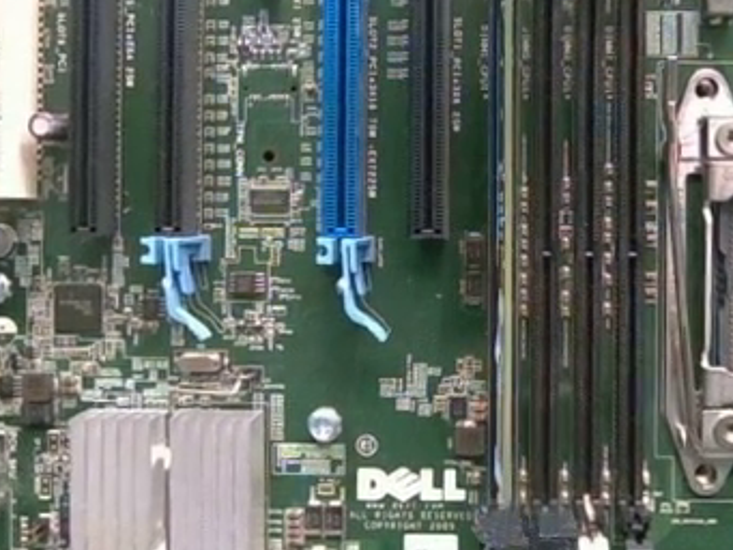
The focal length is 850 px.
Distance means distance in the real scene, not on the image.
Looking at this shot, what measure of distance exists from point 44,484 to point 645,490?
0.151m

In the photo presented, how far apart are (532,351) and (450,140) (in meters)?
0.056

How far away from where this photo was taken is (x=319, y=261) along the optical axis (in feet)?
0.659

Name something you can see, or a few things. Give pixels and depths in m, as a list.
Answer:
- ram [501,207]: 0.206 m
- blue slot strip [342,46]: 0.203 m

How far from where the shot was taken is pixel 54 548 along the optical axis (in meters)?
0.230

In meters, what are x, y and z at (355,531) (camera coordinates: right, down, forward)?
(-0.002, 0.064, 0.218)

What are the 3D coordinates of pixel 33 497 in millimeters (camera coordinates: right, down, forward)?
(-83, 55, 230)

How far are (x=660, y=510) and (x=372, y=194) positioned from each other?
0.106 metres

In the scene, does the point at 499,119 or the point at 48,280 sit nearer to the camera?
the point at 499,119

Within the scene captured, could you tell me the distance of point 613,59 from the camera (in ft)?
0.657

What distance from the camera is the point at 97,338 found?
0.738 feet

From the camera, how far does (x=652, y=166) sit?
0.201 m

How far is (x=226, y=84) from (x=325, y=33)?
3.0cm

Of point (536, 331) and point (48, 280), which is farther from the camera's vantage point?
point (48, 280)

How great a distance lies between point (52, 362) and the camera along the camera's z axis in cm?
22.7

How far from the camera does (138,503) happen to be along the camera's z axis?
21.5 cm

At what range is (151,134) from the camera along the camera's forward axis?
0.721 ft
